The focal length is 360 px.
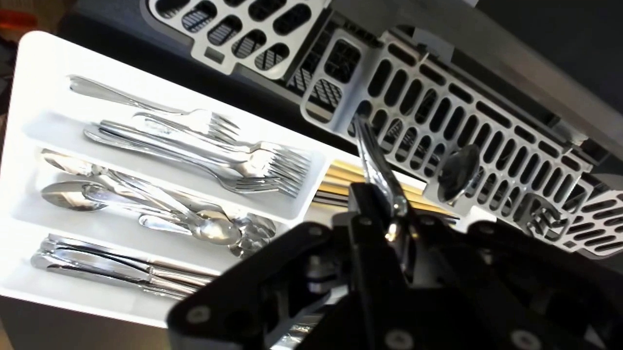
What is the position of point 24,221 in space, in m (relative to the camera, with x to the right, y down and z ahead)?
(-0.285, 0.045, 0.351)

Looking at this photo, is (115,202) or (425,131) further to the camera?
(115,202)

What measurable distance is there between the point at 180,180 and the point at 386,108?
23.8cm

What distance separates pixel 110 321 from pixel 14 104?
30.6cm

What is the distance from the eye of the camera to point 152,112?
0.357 meters

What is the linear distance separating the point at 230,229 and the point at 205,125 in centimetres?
12.6

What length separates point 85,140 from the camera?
1.128ft

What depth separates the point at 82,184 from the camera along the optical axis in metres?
0.372

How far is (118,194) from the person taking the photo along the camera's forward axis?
1.273ft

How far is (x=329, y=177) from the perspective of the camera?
411 mm

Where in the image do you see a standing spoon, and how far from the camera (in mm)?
(459, 172), 221 mm

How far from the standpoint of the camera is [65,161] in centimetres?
34.9

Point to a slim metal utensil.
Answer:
[372, 153]

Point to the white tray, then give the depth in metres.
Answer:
(54,63), 0.315 metres

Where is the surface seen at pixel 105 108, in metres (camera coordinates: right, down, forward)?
(-0.205, -0.066, 0.351)

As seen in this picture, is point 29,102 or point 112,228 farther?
point 112,228

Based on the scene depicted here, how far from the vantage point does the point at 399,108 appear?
216 millimetres

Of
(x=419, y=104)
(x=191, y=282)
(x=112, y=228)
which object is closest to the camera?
(x=419, y=104)

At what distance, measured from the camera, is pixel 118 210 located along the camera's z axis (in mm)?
401

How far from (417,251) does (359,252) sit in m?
0.029
